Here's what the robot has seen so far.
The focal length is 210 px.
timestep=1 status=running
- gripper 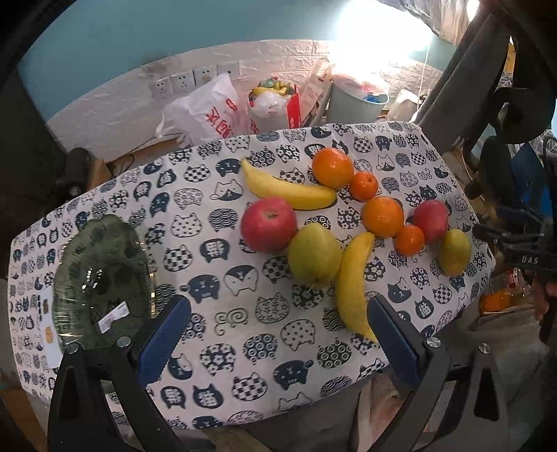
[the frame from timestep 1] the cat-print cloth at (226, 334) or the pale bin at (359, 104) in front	the cat-print cloth
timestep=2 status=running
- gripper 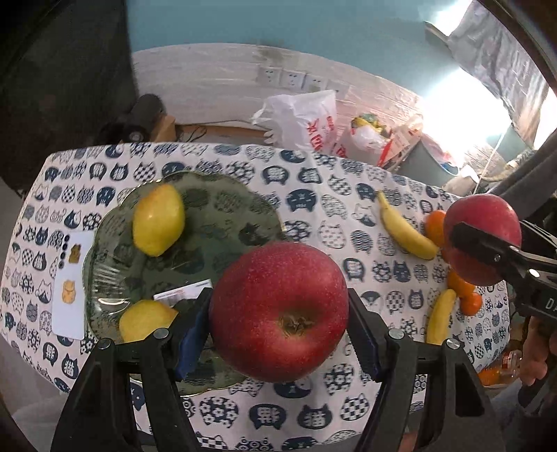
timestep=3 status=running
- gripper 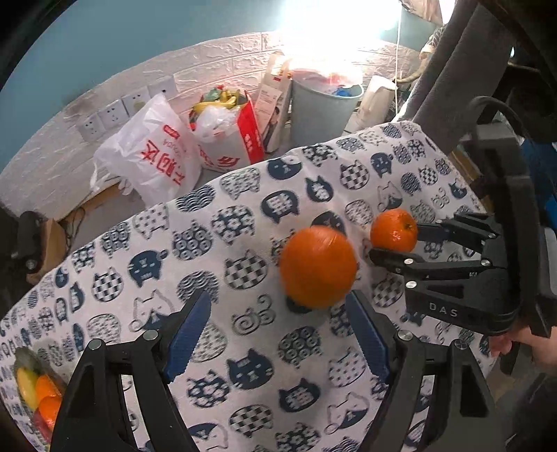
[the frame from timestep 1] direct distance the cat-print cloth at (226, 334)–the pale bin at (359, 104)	32 inches
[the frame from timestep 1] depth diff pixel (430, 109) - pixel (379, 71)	-14 inches
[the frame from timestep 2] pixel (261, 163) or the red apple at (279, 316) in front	the red apple at (279, 316)
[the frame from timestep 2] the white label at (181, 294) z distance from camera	9 inches
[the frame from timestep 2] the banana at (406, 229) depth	11 inches
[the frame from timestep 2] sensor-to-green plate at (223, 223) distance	11 inches
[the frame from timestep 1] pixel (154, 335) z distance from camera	3 inches
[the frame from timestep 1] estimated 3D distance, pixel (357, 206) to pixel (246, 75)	27 inches
